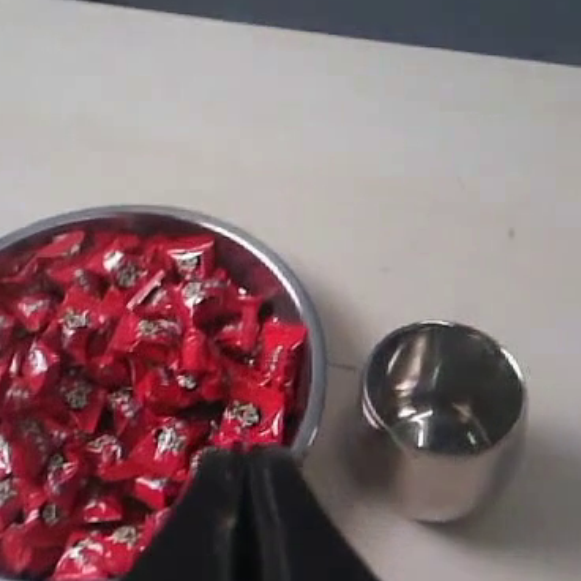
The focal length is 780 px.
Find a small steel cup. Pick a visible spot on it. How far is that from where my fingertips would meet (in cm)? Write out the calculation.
Where the fingertips would meet: pixel (246, 501), depth ~ 12.0 cm
Small steel cup: pixel (444, 390), depth ~ 37.3 cm
Forward = object depth - fingertip depth = 37.3 - 12.0 = 25.3 cm
Right of the fingertips ~ 9.3 cm
Down from the fingertips ~ 1.4 cm
Straight-line distance = sqrt(forward**2 + right**2 + down**2) = sqrt(25.3**2 + 9.3**2 + 1.4**2) = 27.0 cm
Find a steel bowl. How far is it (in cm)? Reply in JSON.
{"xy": [250, 261], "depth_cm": 44.1}
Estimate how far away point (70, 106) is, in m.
0.600
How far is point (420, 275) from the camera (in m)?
0.462
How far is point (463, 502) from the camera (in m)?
0.340
